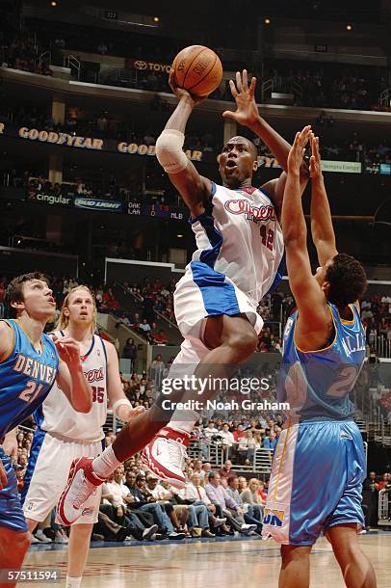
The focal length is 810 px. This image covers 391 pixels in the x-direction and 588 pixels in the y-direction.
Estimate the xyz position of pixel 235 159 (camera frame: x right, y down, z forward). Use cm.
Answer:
(28, -94, 565)

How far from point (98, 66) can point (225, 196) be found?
28.8 meters

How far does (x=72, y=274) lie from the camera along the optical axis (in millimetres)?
31784

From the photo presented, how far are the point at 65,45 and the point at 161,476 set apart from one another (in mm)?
31757

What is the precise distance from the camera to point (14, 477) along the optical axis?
15.7 ft

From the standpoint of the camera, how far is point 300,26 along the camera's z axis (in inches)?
1464

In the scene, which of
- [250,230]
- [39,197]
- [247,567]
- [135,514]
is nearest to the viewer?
[250,230]

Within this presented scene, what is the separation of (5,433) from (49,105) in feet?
96.8

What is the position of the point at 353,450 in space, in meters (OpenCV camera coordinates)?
(0.87, 0.86, 4.44)

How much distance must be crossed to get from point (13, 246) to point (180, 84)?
1010 inches

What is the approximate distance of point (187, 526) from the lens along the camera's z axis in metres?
13.8

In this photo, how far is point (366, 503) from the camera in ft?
57.0

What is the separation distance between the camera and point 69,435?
6.28 m

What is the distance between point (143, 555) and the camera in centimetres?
1070

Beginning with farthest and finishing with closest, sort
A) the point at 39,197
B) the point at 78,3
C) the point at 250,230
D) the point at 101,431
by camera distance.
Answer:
the point at 78,3 > the point at 39,197 > the point at 101,431 > the point at 250,230

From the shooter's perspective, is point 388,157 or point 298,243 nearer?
point 298,243

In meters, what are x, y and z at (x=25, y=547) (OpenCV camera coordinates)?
(-0.99, 1.48, 4.71)

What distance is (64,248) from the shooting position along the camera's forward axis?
1240 inches

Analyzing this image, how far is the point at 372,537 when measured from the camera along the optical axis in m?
15.5

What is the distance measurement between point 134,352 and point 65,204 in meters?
8.61

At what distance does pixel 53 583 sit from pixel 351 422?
3.93 metres

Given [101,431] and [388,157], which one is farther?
[388,157]

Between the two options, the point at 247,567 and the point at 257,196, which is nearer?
the point at 257,196
